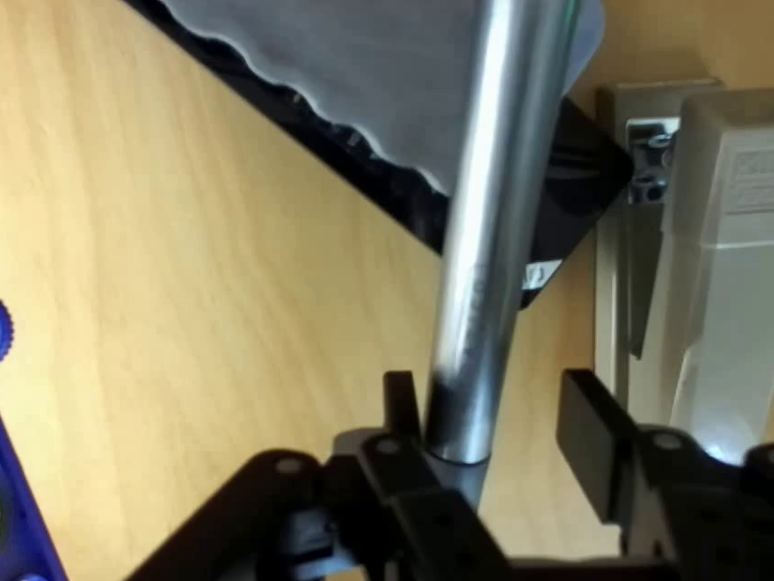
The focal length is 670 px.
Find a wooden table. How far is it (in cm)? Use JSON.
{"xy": [193, 300], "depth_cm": 20.7}
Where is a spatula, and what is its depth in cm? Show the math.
Location: (491, 265)
Endpoints: (445, 240), (529, 253)
Apparent size = sqrt((529 - 445)^2 + (253 - 240)^2) = 85 px
Actual size: about 1.8 cm
Depth = focal length * actual size / apparent size = 670 * 1.8 / 85 = 14.2 cm
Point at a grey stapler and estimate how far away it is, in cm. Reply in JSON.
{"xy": [749, 265], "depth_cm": 16.5}
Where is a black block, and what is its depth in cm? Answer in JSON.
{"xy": [349, 73], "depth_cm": 15.6}
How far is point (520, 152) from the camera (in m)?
0.13
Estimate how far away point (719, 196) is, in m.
0.16
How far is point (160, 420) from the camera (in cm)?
21.4
